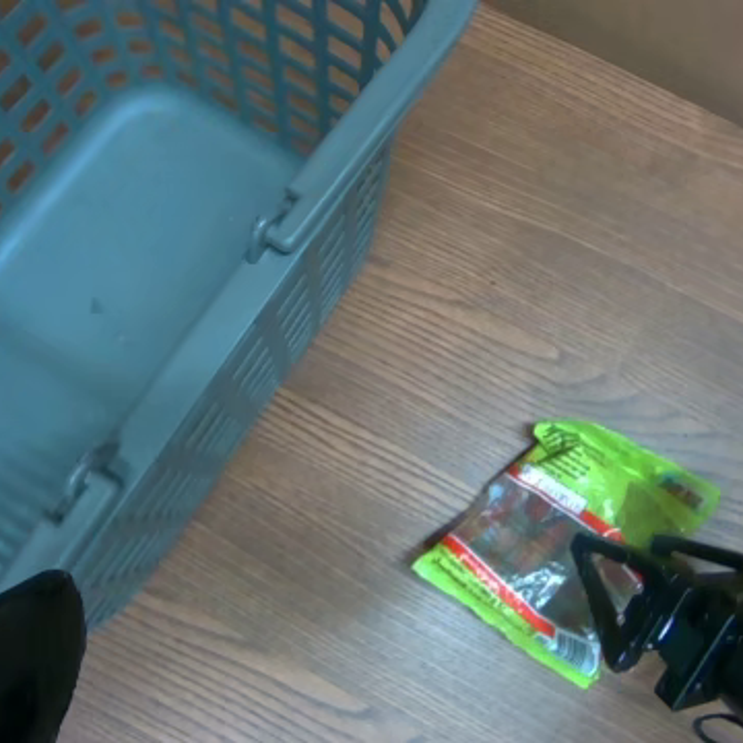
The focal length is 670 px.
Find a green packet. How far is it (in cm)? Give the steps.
Pixel: (585, 483)
Edge pixels: (500, 628), (630, 442)
Apparent span = √((630 - 500)² + (628 - 442)²) = 227 px
Actual span ≈ 15.6 cm
Distance = focal length · actual span / apparent span = 670 · 15.6 / 227 = 46.0 cm
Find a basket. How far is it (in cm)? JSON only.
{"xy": [77, 174], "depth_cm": 50.8}
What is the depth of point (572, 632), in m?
0.437
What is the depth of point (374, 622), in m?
0.462
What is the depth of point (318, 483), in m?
0.481
